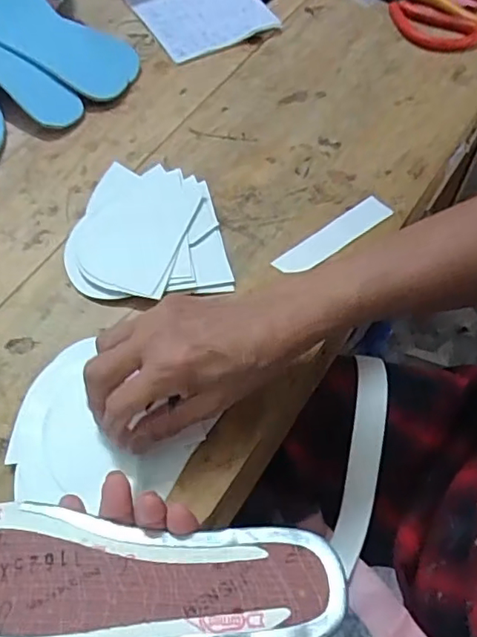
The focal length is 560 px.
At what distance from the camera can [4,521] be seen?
27.8 cm

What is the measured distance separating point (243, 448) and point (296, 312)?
0.326 feet

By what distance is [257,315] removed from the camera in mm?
353

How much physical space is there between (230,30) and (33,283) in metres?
0.377

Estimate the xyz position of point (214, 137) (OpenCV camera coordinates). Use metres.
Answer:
(-0.025, -0.171, 0.555)

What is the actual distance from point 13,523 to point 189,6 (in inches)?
24.94

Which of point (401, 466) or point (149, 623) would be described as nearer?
point (149, 623)

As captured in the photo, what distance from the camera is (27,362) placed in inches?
16.30

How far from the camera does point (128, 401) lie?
32.3cm

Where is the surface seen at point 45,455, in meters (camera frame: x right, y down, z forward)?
(-0.132, 0.093, 0.364)

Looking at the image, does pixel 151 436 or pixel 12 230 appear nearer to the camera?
pixel 151 436

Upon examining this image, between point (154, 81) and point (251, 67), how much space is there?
0.104 meters

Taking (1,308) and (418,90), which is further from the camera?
(418,90)

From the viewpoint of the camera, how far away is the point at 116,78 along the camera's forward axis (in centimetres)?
60.0

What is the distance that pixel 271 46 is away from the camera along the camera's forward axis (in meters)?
0.640

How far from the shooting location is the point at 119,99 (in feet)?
1.929

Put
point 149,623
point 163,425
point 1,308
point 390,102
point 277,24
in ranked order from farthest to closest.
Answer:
point 277,24
point 390,102
point 1,308
point 163,425
point 149,623

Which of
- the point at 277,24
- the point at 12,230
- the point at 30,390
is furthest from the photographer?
the point at 277,24

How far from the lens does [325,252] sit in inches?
18.70

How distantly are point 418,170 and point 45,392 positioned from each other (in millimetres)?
372

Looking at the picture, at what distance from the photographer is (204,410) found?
34.2 cm

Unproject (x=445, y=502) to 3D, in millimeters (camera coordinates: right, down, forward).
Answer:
(151, 135, 405)

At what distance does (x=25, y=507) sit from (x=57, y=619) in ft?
0.210
